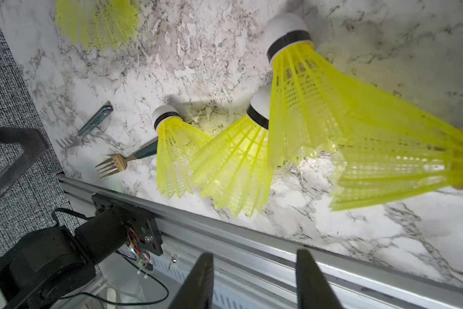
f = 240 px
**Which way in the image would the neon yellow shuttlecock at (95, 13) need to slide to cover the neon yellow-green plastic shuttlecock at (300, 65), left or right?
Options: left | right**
right

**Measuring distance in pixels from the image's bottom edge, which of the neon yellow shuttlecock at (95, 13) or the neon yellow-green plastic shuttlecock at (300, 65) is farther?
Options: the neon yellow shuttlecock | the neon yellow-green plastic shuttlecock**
the neon yellow shuttlecock

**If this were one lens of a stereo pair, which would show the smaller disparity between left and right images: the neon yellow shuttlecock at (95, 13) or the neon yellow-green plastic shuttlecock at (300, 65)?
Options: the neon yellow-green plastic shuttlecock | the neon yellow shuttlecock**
the neon yellow shuttlecock

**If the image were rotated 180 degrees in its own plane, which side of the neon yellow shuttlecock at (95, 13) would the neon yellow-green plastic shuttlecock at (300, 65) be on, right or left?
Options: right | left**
left

